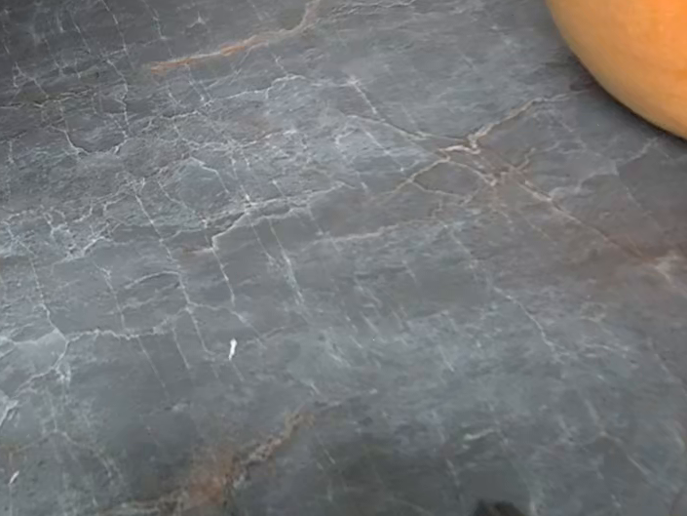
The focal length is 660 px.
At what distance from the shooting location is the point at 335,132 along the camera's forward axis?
0.860 ft

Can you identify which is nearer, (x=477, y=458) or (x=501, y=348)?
(x=477, y=458)

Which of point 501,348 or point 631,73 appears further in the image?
point 631,73

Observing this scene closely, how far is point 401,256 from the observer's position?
23.3cm

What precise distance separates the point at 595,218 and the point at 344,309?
0.094m

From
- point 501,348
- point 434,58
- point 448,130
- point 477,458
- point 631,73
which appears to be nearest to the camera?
point 477,458

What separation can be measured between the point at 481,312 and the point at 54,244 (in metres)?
0.141

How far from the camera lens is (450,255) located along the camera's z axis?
9.28 inches

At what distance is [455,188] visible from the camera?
9.95 inches

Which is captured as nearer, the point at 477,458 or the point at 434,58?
the point at 477,458

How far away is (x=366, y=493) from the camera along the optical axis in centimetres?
18.8

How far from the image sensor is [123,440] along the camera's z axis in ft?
0.599

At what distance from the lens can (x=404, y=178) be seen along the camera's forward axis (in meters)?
0.253

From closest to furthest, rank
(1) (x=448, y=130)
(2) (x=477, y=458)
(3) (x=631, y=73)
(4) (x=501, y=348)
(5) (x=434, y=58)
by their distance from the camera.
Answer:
(2) (x=477, y=458), (4) (x=501, y=348), (3) (x=631, y=73), (1) (x=448, y=130), (5) (x=434, y=58)

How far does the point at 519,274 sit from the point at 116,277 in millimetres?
130

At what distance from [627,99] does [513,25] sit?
0.232ft

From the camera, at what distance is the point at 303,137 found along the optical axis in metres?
0.259

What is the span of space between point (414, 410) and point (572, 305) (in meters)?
0.062

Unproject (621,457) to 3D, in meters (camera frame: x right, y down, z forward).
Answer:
(0.067, 0.046, 0.206)

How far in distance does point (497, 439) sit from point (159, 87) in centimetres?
17.2

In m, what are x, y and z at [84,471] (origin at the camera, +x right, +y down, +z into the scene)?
(-0.071, 0.055, 0.176)

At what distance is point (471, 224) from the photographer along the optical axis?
0.244m

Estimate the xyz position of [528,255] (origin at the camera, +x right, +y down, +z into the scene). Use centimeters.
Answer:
(5.6, -0.3, 24.0)
